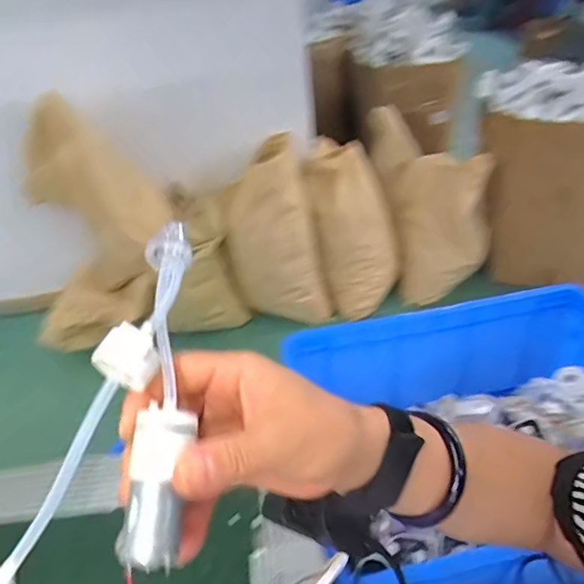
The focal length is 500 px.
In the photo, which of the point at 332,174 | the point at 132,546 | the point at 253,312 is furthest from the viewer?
the point at 253,312

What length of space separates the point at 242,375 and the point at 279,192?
1450 millimetres

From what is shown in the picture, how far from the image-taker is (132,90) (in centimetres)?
197.6

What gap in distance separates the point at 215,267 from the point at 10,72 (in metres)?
1.120

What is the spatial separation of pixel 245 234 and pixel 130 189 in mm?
413

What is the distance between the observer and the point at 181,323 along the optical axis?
1.799 m

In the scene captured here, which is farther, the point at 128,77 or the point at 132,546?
the point at 128,77

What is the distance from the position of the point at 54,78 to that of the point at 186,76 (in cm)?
55.1

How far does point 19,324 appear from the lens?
1.971 metres

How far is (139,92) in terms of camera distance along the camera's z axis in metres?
1.960

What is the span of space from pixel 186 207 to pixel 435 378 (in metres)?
1.194

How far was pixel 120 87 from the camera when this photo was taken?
1984 mm

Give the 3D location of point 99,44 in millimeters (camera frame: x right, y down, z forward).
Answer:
(-712, -917, 1835)

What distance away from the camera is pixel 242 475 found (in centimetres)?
21.3

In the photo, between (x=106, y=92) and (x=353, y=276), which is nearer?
(x=353, y=276)

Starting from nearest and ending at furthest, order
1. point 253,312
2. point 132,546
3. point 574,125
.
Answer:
1. point 132,546
2. point 574,125
3. point 253,312

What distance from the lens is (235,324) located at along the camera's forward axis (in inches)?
73.95

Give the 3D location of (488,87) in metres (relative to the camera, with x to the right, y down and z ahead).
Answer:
(0.645, -0.669, 1.625)

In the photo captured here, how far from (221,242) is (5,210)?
1093 millimetres

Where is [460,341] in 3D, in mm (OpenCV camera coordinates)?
(276, 81, 811)

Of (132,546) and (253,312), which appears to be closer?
(132,546)

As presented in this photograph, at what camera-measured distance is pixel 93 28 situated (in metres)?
1.795

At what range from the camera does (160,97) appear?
1.956 m
